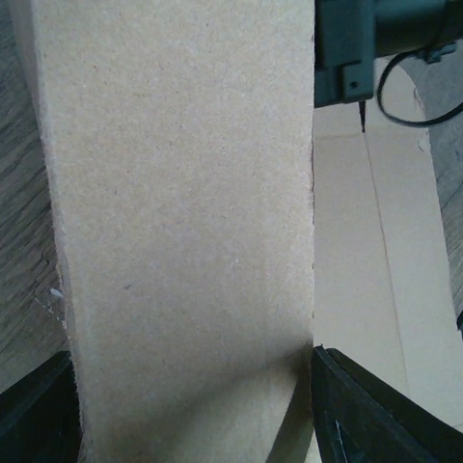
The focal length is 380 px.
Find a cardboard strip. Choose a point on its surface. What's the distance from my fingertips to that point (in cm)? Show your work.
Where the fingertips would meet: pixel (198, 372), depth ≈ 9.5 cm
Cardboard strip: pixel (182, 222), depth ≈ 7.7 cm
Forward = object depth − fingertip depth = 7.7 − 9.5 = -1.8 cm
Right of the fingertips ≈ -0.3 cm
Down from the fingertips ≈ -3.7 cm
Total distance = √(forward² + right² + down²) = √((-1.8)² + (-0.3)² + (-3.7)²) = 4.1 cm
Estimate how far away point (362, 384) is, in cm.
7.1
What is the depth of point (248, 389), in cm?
8.5
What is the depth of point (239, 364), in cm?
8.4
